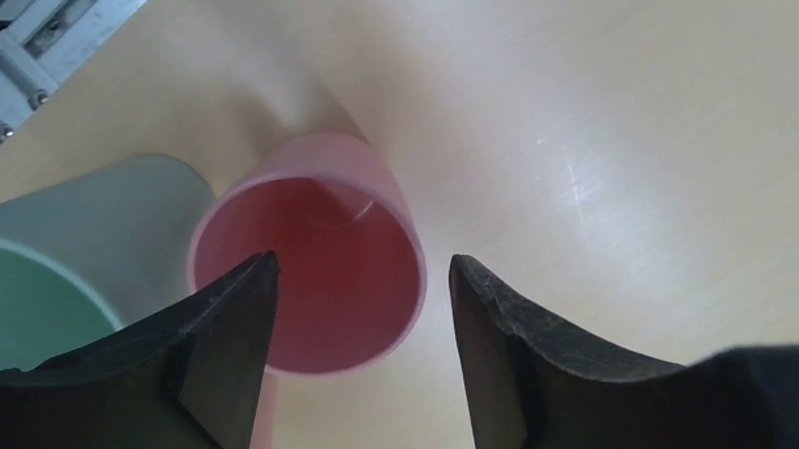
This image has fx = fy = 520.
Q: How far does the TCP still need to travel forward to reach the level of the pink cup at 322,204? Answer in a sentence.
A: Along the tool axis, the pink cup at 322,204 sits beyond the tool tip by 3.4 in.
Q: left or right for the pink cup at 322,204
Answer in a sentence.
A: In the photo, the pink cup at 322,204 is found to the left of the gripper.
